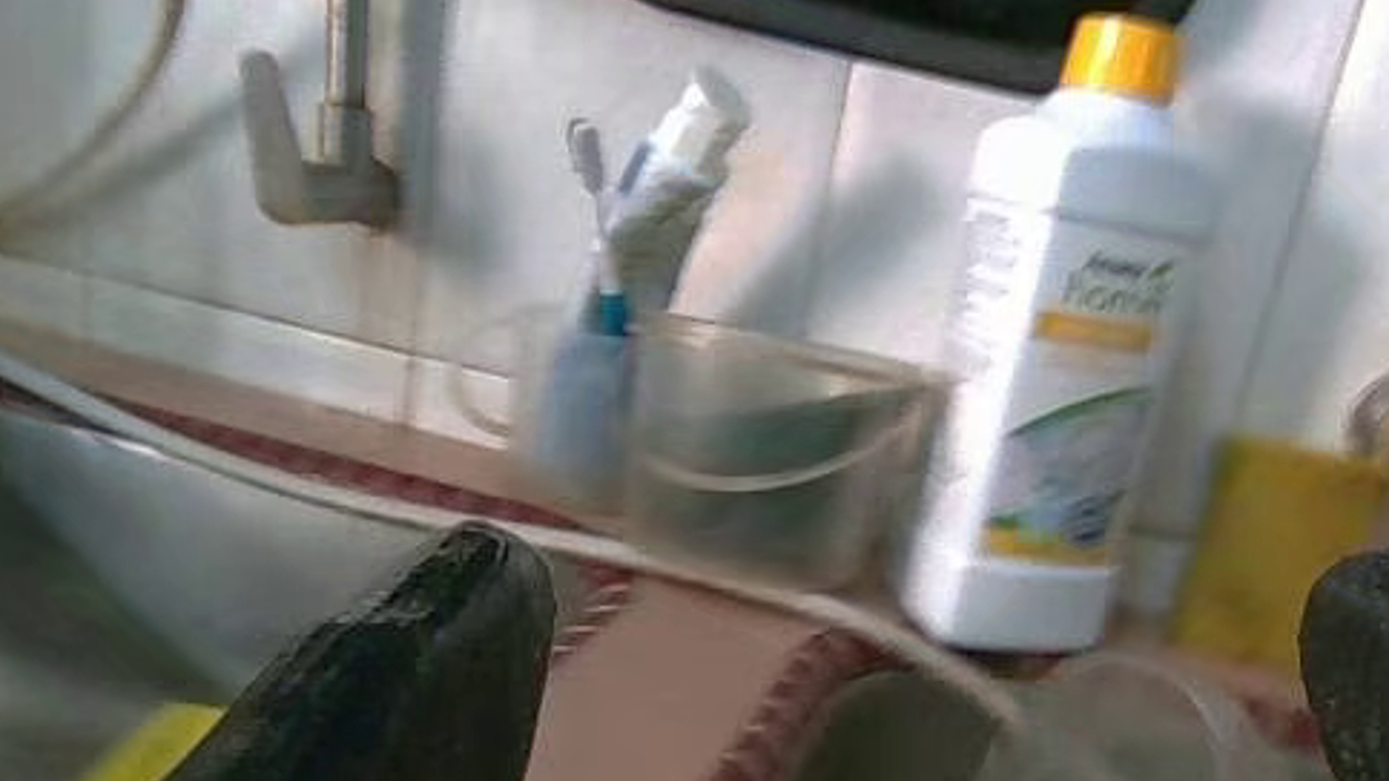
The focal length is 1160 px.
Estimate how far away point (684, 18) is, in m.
0.489
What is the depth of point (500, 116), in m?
0.518
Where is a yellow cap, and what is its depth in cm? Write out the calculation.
Pixel: (1126, 55)
Endpoints: (1073, 47), (1175, 63)
Size in pixels = sqrt((1175 - 1073)^2 + (63 - 47)^2) = 103 px
Physical size ≈ 3.5 cm
Depth = focal length * physical size / size in pixels = 1160 * 3.5 / 103 = 39.4 cm
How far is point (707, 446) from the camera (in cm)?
41.9
